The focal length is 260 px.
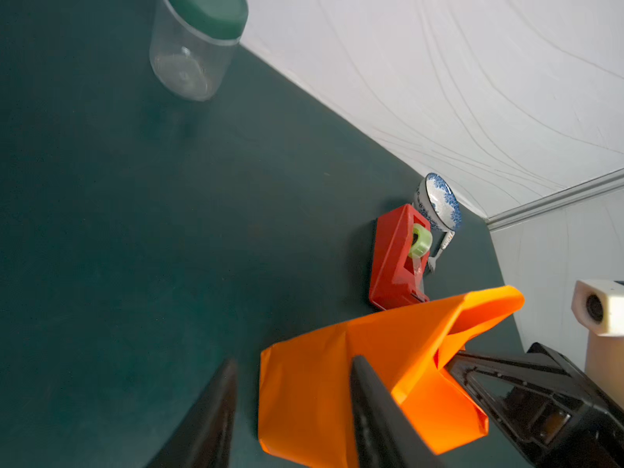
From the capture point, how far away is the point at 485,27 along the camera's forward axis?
1.346 feet

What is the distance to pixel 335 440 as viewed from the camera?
16.9 cm

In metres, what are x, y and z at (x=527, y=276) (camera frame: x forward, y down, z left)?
(0.738, 0.104, -0.564)

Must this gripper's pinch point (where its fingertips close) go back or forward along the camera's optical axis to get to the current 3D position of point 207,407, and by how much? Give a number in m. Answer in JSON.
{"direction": "back", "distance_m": 0.026}

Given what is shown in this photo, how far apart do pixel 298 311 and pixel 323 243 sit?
0.103 meters

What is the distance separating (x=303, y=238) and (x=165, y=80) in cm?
25.0

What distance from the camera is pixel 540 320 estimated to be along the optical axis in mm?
692

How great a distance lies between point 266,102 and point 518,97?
0.468m

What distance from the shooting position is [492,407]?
22.2cm

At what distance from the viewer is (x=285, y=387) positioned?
23.1cm

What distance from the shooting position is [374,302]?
39.4cm

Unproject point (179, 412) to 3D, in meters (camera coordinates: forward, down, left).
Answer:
(0.218, 0.141, 0.113)

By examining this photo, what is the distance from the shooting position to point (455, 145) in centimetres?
60.9

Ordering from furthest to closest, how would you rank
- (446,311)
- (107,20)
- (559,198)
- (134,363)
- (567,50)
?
1. (559,198)
2. (567,50)
3. (107,20)
4. (134,363)
5. (446,311)

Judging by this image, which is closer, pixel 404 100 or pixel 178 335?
pixel 178 335

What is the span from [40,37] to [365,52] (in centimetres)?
42.7

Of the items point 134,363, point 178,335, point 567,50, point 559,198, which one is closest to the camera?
point 134,363

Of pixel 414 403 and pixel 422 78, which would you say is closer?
pixel 414 403

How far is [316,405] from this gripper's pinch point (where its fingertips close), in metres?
0.120

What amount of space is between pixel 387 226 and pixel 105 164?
15.28 inches

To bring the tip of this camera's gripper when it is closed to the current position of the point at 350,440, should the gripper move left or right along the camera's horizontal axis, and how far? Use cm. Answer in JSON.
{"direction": "right", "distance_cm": 2.9}

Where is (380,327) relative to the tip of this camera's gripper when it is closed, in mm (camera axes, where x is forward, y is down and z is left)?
(72, 6, -49)

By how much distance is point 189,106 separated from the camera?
31.8cm

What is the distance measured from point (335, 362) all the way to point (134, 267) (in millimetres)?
192

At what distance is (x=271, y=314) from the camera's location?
29.9 centimetres

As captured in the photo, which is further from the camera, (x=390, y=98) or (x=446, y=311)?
(x=390, y=98)

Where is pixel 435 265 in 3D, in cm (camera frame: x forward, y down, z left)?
(55.1, 5.9, -24.6)
